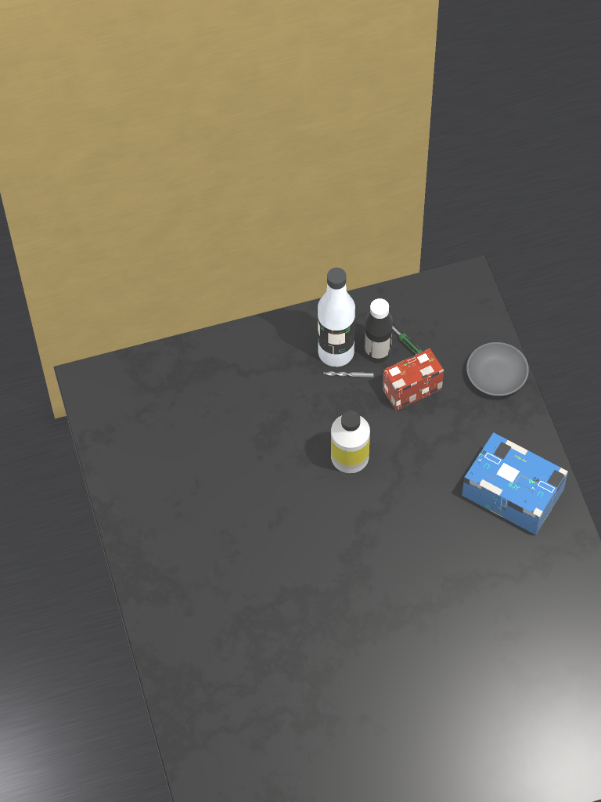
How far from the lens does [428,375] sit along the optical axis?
10.796 ft

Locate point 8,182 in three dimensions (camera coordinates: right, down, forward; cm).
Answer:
(-49.7, -37.2, 346.8)

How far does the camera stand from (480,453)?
3.219m

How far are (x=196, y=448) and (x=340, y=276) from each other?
376 millimetres

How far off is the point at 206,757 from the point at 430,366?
72.9 centimetres

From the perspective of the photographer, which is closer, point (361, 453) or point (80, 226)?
point (361, 453)

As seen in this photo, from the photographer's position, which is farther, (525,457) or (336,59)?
(336,59)

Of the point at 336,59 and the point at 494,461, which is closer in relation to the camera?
the point at 494,461

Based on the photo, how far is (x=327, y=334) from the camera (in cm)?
329.3

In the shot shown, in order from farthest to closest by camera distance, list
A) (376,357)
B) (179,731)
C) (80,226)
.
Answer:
(80,226), (376,357), (179,731)

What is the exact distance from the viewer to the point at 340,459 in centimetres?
324.6

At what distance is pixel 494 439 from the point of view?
323.1 cm

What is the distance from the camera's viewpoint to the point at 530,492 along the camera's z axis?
10.449ft

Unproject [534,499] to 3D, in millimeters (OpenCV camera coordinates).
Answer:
(364, 153, 3179)

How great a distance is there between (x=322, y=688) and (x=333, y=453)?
1.261ft

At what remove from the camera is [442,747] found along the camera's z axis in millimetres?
3051

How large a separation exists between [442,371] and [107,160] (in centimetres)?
69.7

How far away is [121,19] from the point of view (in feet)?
10.501

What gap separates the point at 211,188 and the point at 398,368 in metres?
0.580

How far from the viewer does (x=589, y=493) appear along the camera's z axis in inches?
160.86

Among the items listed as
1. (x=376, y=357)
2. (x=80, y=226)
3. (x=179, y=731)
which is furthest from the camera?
(x=80, y=226)

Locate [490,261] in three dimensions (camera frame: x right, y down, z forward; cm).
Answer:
(40.6, -29.9, 436.0)

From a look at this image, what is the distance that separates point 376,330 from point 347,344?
61 mm
